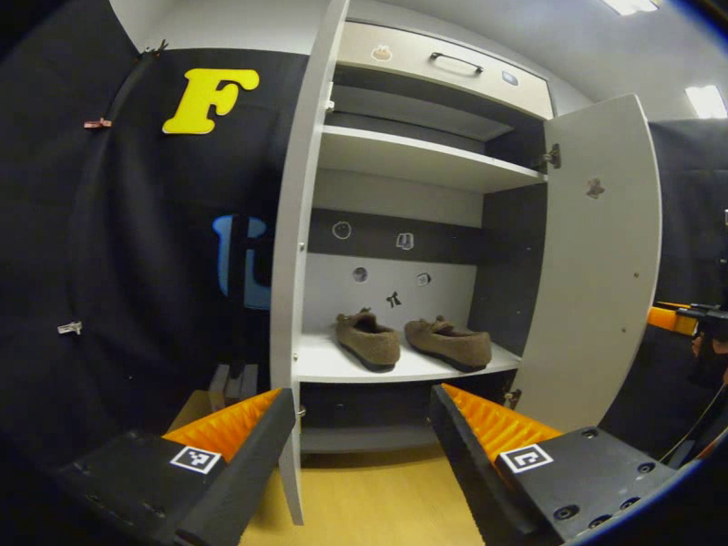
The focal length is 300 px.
Seen from the camera, of point (302, 118) and the top drawer at (455, 68) the further one is the top drawer at (455, 68).
Of point (512, 130) and point (549, 236), the one sitting further away is point (512, 130).
Measured from the camera, point (563, 411) is 15 inches away.
The camera is separated from point (578, 226) by 17 inches.
Seen from the camera, point (399, 277) lies at a depth of 30 inches.
